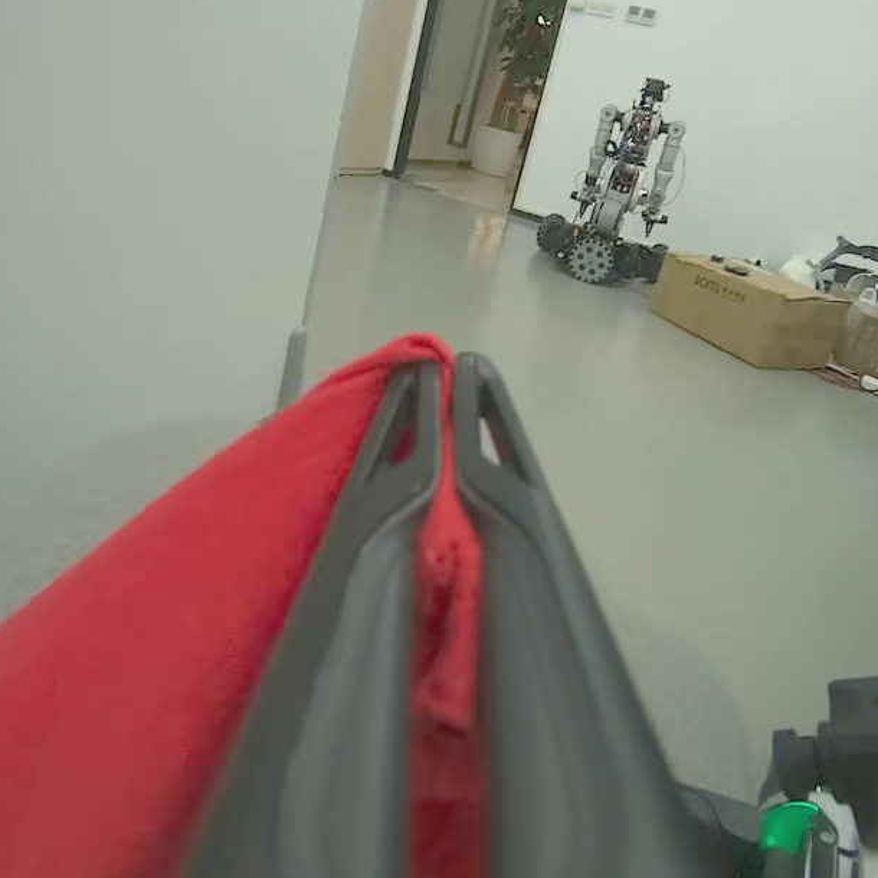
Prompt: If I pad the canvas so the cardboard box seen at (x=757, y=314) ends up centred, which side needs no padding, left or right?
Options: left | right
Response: left

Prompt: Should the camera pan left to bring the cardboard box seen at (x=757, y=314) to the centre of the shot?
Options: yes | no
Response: no

